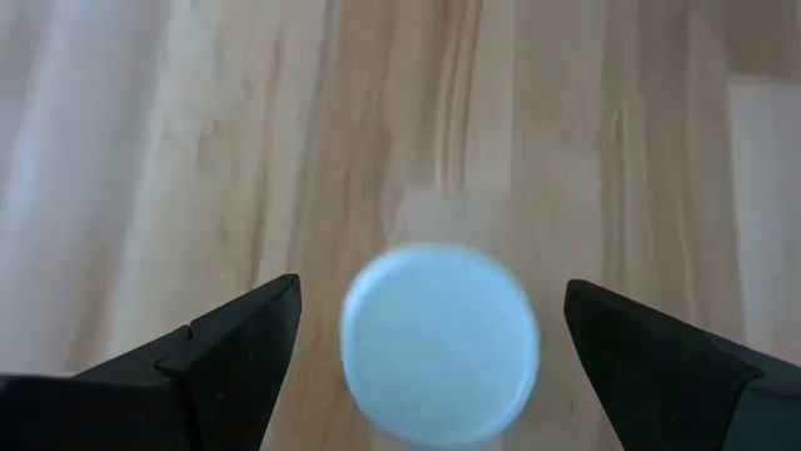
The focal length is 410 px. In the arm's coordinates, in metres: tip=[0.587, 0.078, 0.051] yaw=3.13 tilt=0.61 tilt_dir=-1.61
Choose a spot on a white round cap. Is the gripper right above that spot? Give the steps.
White round cap: pixel (441, 331)
Going straight down, the gripper lands at: (440, 300)
Gap right in the image ≈ -0.004 m
Gap up in the image ≈ -0.009 m
Image right, in the arm's axes = (cos(yaw), sin(yaw)) = (cos(3.13), sin(3.13)) = (-1.000, 0.012)
Image up, in the arm's axes = (-sin(yaw), cos(yaw)) = (-0.012, -1.000)
Move = gap right × image right + gap up × image up = -0.004 × (-1.000, 0.012) + (-0.009) × (-0.012, -1.000) = (0.004, 0.009) m
Target = tip + move = (0.587, 0.078) + (0.004, 0.009) = (0.591, 0.087) m
Distance to move = √(0.004² + 0.009²) = 0.010 m
Lined up (within 0.02 m)? 0.010 < 0.02, so yes
